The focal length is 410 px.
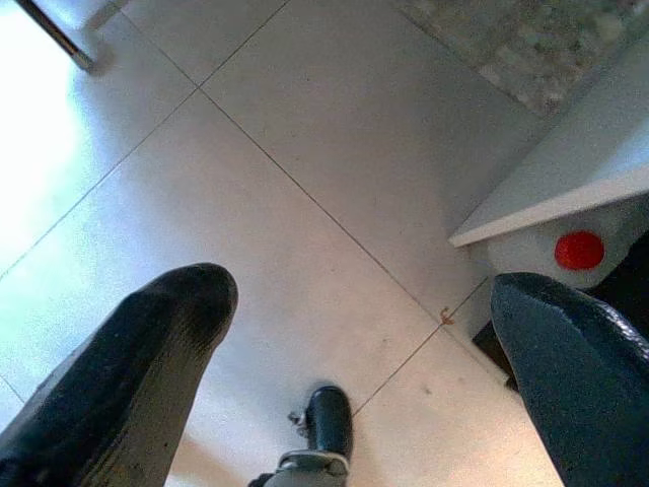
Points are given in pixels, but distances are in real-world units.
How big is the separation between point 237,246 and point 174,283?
0.625 m

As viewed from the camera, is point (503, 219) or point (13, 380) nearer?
point (503, 219)

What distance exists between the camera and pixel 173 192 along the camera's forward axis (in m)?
0.709

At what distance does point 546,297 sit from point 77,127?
0.840 m

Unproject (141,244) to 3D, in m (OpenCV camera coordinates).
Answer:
(-0.316, 0.011, 0.701)

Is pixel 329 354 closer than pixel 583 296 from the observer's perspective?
No

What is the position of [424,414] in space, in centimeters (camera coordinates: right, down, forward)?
(16.1, 28.7, 66.1)

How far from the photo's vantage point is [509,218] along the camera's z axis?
0.524 meters

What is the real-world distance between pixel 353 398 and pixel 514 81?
61.5cm

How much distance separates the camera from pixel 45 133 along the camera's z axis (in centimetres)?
73.1

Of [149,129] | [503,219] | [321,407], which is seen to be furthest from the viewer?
[149,129]

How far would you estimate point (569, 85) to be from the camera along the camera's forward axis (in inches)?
28.29

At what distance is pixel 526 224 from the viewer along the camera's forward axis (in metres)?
0.501

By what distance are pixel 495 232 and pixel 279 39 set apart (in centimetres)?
50.5

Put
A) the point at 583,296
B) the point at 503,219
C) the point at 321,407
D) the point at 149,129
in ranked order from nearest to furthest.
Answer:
the point at 583,296 < the point at 503,219 < the point at 321,407 < the point at 149,129

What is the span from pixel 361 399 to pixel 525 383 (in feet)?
2.043

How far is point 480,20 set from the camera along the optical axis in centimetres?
73.6

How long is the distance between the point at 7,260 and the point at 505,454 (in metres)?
0.897

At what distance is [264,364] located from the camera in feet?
2.213

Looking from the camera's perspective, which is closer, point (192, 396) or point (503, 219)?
point (192, 396)

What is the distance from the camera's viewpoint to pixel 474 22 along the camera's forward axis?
28.98 inches

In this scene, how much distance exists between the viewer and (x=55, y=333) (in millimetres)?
691

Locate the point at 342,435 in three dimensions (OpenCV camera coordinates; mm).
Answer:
(25, 292, 601)
